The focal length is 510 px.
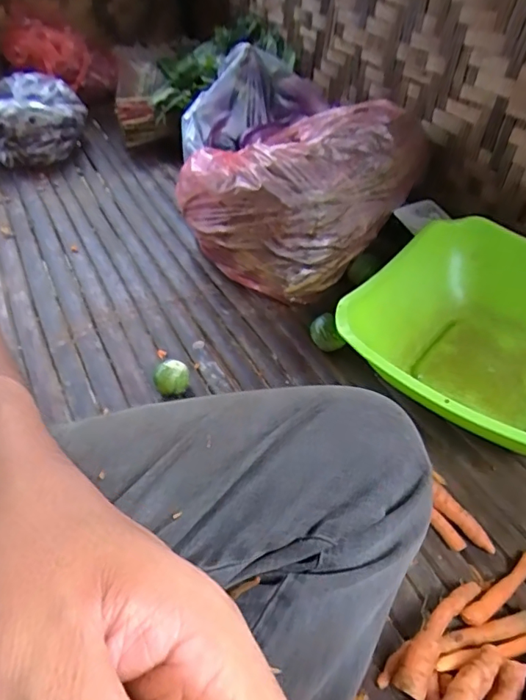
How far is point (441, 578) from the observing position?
1.348ft

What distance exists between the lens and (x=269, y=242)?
2.027ft

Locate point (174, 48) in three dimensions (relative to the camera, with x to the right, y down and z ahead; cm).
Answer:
(-22.8, -77.5, 130.3)

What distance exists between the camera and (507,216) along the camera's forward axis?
2.154 ft

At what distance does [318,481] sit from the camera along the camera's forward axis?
295mm

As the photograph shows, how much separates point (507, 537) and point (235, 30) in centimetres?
118.8

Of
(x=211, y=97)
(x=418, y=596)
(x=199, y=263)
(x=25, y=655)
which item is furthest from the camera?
(x=211, y=97)

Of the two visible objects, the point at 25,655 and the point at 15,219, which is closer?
the point at 25,655

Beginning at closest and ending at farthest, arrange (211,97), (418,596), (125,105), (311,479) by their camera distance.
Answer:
(311,479) → (418,596) → (211,97) → (125,105)

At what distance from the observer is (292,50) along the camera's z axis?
1.011m

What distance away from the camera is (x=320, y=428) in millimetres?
313

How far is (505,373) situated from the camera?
1.849ft

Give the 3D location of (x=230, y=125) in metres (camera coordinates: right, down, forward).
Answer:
(-0.050, -0.345, 0.778)

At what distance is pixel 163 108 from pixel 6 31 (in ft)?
1.506

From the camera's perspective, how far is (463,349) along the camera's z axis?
1.908ft

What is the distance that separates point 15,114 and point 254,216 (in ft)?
2.120

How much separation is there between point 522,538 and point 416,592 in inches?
4.35

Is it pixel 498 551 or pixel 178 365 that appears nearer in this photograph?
pixel 498 551

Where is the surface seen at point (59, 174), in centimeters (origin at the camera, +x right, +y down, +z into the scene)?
(-39.0, -33.6, 96.9)

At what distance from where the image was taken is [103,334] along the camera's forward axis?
24.98 inches

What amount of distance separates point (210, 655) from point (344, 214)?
0.548 m

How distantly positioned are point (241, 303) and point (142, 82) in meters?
0.771

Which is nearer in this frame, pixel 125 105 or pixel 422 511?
pixel 422 511
